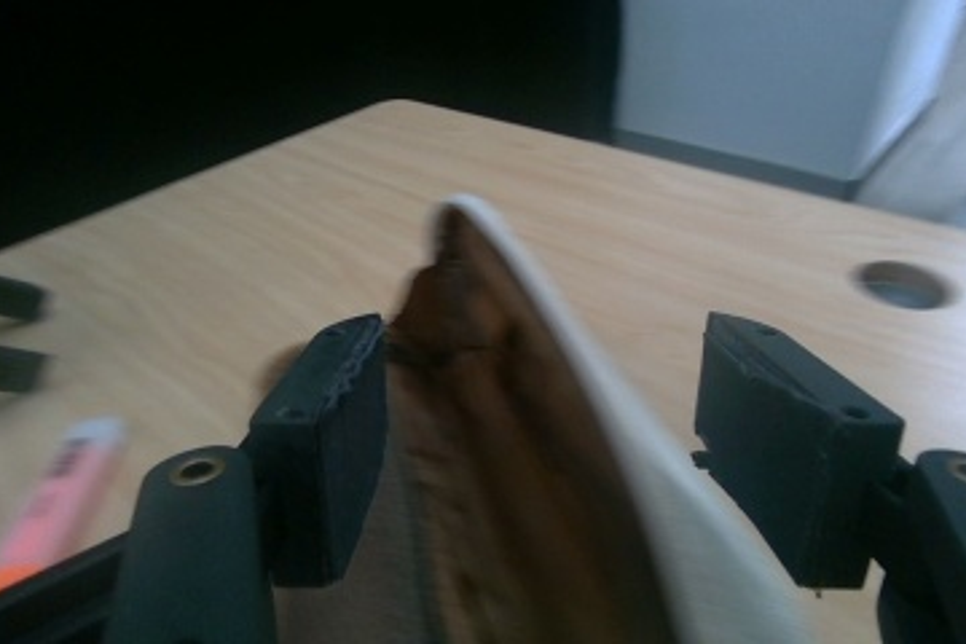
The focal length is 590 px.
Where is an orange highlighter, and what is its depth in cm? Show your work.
Location: (60, 503)
Opposite edges: (32, 495), (82, 525)
Span in the image = √((82 − 32)² + (525 − 495)²) = 58 px
Physical span ≈ 2.4 cm
Depth = focal length × physical span / span in the image = 590 × 2.4 / 58 = 24.4 cm
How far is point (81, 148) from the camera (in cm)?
68.8
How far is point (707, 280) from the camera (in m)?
0.356
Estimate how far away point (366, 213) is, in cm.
46.3
